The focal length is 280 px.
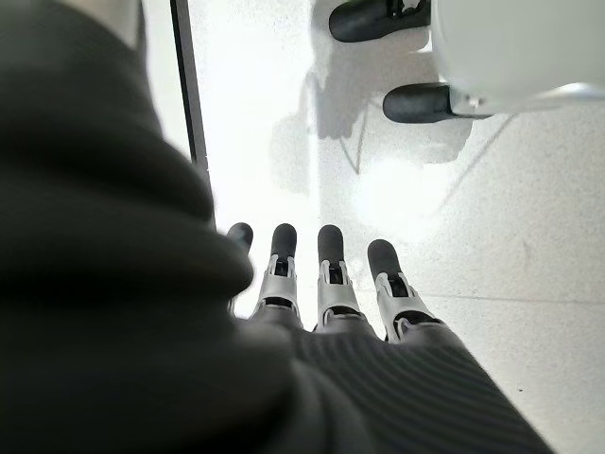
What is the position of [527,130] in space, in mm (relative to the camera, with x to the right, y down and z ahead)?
(411, -163, 455)

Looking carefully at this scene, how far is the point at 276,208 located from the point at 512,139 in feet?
1.421

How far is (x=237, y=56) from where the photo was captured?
548mm

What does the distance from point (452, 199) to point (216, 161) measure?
0.475m

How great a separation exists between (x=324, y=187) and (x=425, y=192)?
0.187 meters

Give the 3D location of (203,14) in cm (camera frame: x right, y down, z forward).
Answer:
(-14.5, -41.8, 54.4)

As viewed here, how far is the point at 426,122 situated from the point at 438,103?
43 millimetres

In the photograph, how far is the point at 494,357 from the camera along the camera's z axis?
1.779 ft

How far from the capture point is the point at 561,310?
49.2cm

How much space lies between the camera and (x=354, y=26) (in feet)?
1.507

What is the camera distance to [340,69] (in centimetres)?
50.4

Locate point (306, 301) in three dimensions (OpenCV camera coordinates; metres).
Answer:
(0.065, 0.164, 0.637)

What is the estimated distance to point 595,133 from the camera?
0.430m

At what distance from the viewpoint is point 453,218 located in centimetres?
51.8

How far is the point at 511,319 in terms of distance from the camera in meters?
0.521

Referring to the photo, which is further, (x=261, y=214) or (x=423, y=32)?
(x=261, y=214)

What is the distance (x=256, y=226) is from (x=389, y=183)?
0.289m

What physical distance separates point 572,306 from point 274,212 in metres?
0.573

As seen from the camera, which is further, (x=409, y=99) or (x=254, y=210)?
(x=254, y=210)

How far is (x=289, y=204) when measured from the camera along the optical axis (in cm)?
59.4
